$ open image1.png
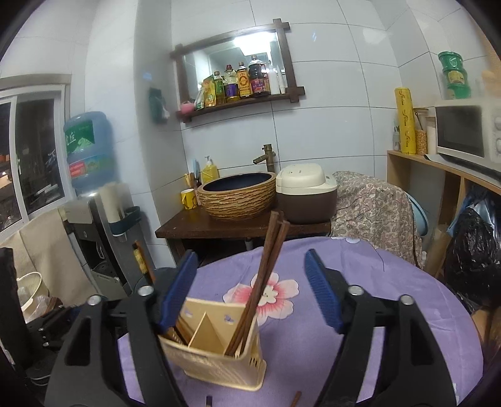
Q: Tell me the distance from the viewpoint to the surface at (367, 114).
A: 89.0 centimetres.
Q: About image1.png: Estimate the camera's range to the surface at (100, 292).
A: 82.9 centimetres.
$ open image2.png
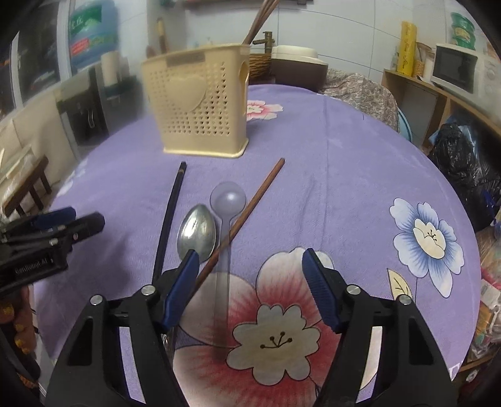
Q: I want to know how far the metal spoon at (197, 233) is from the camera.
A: 15.1 centimetres.
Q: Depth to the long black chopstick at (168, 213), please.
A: 18.7 centimetres.
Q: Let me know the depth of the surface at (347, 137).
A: 31.8 centimetres.
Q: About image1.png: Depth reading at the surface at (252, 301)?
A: 17.8 centimetres.
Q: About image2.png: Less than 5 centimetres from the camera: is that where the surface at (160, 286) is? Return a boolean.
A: False
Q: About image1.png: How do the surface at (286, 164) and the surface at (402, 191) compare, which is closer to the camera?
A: The surface at (402, 191).
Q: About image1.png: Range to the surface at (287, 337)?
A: 27.3 centimetres.
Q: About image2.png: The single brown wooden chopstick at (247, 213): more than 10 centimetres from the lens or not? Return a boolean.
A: True
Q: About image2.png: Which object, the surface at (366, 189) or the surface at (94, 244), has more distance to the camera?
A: The surface at (366, 189).
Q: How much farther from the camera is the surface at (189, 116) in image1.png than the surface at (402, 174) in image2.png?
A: 78.6 centimetres.
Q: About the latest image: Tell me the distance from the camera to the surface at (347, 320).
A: 5.8 centimetres.
